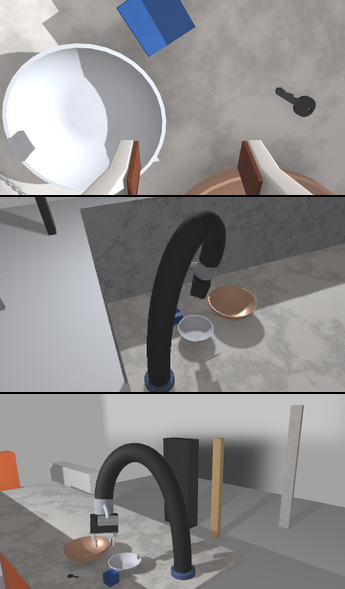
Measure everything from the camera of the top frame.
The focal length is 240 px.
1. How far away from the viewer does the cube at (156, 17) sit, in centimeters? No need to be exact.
17 cm
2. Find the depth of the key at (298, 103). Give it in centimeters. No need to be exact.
23 cm
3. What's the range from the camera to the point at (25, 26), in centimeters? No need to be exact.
20 cm
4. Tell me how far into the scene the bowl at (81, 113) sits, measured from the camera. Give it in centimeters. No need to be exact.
22 cm
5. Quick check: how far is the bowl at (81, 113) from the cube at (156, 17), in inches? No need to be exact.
4 in
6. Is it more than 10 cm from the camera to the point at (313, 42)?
yes
